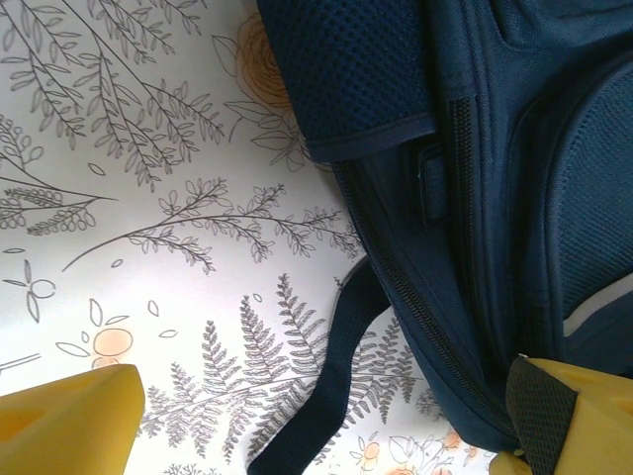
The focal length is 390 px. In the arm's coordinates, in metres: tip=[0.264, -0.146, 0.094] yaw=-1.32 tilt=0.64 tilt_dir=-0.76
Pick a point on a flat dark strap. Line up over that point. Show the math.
Flat dark strap: at (331, 365)
Spot straight below the gripper: (222, 300)
Error right in the image: about 0.052 m
Error up in the image: about -0.041 m
Image right, in the arm's axes = (cos(yaw), sin(yaw)) = (cos(-1.32), sin(-1.32)) = (0.248, -0.969)
Image up, in the arm's axes = (-sin(yaw), cos(yaw)) = (0.969, 0.248)
Move = error right * image right + error up * image up = 0.052 * (0.248, -0.969) + (-0.041) * (0.969, 0.248) = (-0.027, -0.061) m
New position = tip + move = (0.264, -0.146) + (-0.027, -0.061) = (0.237, -0.207) m
Length of the move = sqrt((-0.027)^2 + (-0.061)^2) = 0.067 m
Lined up before the move (within 0.02 m)? 0.067 >= 0.02, so no
